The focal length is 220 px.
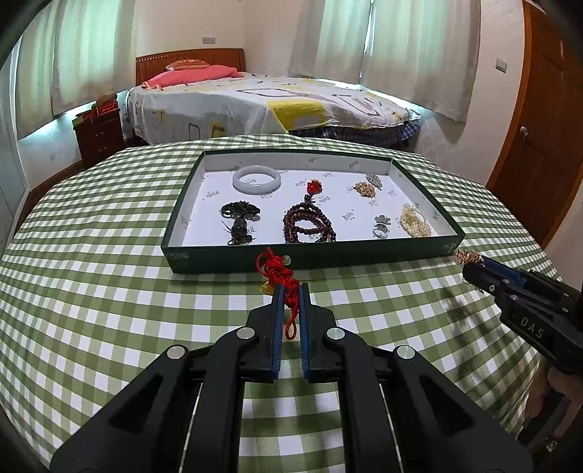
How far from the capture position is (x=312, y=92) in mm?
883

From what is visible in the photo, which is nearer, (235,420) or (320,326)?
(235,420)

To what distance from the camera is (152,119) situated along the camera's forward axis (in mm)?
1037

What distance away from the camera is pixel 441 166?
1.41 meters

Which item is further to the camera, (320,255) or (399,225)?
(399,225)

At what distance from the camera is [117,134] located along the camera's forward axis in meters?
1.36

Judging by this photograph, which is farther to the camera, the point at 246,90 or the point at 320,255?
the point at 246,90

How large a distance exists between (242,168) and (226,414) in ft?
1.04

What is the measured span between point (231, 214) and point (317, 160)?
6.97 inches

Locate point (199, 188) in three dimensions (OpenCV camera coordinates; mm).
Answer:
(-128, -64, 286)

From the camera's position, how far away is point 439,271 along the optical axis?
0.22 meters

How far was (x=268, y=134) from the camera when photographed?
1.733ft

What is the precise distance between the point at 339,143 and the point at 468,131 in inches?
54.41

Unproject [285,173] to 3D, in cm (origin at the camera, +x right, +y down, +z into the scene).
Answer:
(-1.0, -9.6, 34.0)

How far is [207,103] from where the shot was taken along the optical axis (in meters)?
0.63

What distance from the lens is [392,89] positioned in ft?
4.25

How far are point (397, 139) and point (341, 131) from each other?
731mm

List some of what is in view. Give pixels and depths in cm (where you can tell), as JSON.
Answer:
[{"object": "bed", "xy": [262, 106], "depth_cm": 49.8}, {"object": "white bangle", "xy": [257, 177]}, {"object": "dark ornament", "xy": [239, 218], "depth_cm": 23.1}, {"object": "ring", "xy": [381, 229]}, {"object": "wooden door", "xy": [543, 146]}, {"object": "dark nightstand", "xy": [98, 135]}]
